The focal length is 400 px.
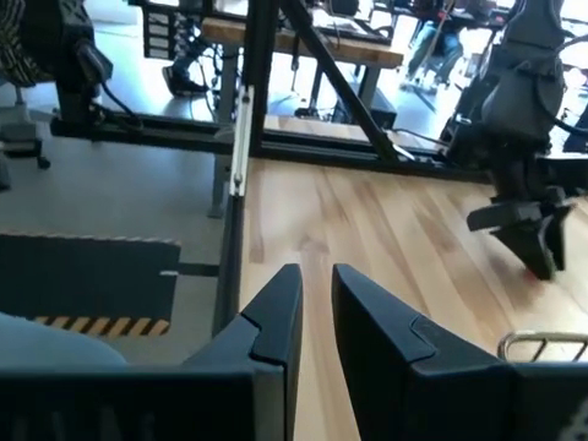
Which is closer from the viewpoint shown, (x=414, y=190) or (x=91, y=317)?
(x=414, y=190)

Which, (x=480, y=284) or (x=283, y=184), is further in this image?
(x=283, y=184)

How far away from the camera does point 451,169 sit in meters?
0.646

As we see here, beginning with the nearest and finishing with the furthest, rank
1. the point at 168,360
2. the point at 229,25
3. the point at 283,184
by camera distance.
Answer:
the point at 283,184 → the point at 168,360 → the point at 229,25

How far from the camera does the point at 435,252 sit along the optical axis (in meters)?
0.479

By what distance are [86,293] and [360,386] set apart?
60.42 inches

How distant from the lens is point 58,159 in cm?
208.6

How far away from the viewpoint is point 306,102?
267.4cm

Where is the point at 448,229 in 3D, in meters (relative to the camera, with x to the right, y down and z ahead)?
(0.202, 0.012, 0.527)

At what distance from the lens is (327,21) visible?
5.642 feet

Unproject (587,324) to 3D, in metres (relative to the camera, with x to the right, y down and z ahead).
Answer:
(0.304, 0.107, 0.417)

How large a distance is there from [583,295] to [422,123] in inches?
125.44

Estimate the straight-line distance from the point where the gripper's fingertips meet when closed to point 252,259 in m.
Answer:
0.310

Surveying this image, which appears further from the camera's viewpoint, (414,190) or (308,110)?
(308,110)

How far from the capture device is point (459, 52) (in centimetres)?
401.3

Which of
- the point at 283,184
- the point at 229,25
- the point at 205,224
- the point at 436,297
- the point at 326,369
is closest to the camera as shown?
the point at 326,369

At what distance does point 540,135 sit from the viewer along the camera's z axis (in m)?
0.392

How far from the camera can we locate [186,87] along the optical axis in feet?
9.283

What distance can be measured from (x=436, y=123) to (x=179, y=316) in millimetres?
2873

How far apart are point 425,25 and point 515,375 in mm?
4279

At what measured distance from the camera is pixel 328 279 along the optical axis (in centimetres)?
40.8

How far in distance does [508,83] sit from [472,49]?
14.080 feet

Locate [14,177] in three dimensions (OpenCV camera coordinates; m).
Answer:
(-1.351, -0.210, 1.898)

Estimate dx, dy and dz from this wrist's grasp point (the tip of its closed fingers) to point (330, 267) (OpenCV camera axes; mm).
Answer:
(29, 32, 314)

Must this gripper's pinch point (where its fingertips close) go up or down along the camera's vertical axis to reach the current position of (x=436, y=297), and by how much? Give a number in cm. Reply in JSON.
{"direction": "down", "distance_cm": 6.1}

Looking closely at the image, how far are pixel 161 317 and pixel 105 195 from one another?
82.2 centimetres

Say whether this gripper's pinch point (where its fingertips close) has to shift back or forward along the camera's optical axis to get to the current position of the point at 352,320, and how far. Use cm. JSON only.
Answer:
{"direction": "back", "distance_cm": 2.5}
